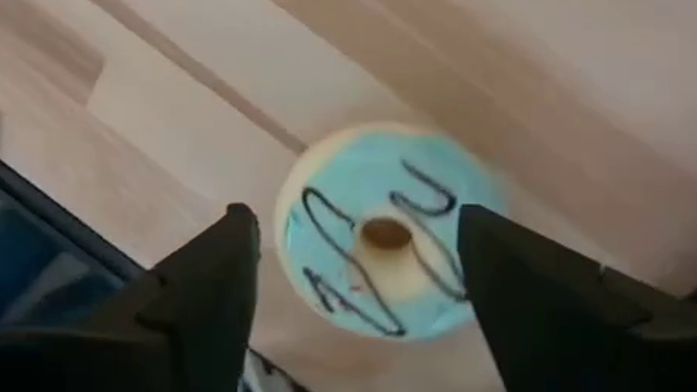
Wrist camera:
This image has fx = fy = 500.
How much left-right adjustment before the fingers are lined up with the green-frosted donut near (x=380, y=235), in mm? For the green-frosted donut near (x=380, y=235): 13 mm to the right.
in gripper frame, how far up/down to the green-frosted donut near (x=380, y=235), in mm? The TCP, moving up or down in the end effector's frame to center on the green-frosted donut near (x=380, y=235), needs to go 36 mm down.
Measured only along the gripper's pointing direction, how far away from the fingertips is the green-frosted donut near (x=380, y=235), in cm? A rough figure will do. 5 cm forward.
